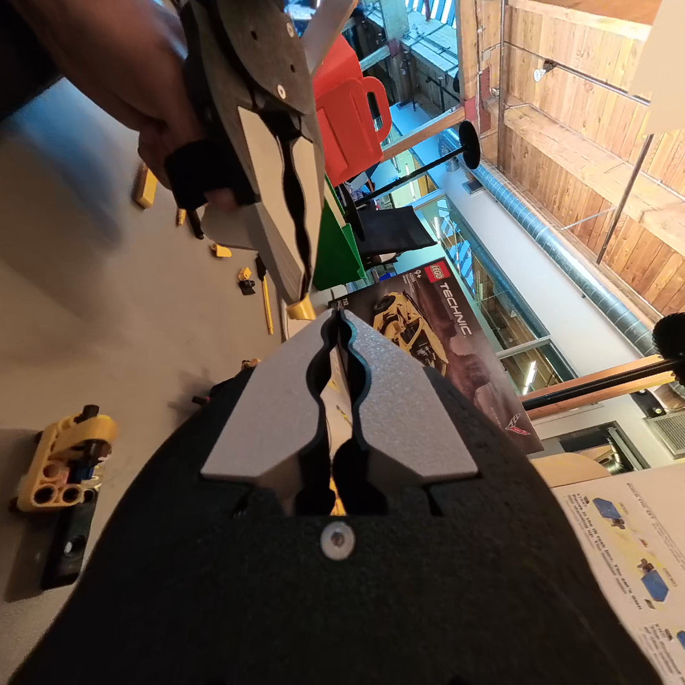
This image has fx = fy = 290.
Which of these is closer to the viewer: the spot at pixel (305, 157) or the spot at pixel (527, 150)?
The spot at pixel (305, 157)
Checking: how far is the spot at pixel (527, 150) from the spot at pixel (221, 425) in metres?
About 6.131 m
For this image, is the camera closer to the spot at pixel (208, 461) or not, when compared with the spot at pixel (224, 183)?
Yes
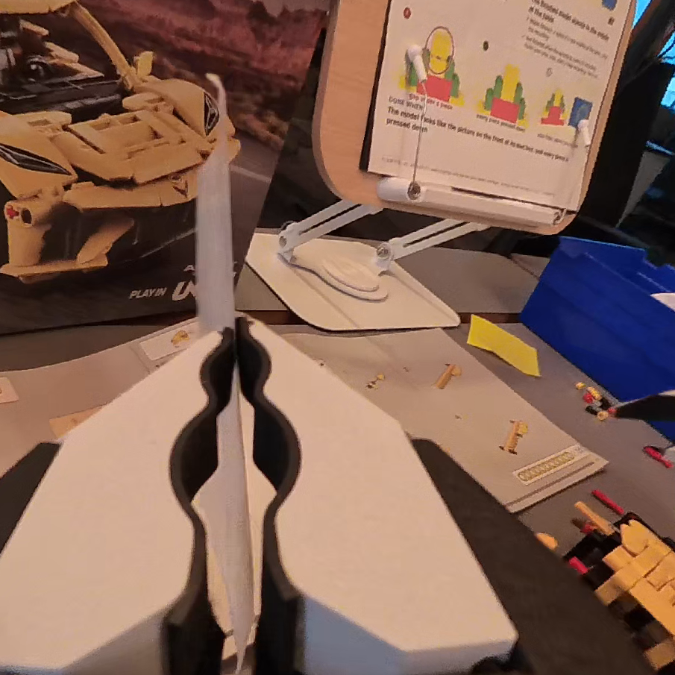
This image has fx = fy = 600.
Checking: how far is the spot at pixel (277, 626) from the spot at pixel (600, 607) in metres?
About 0.038 m
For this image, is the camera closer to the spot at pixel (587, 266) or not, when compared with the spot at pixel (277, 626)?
No
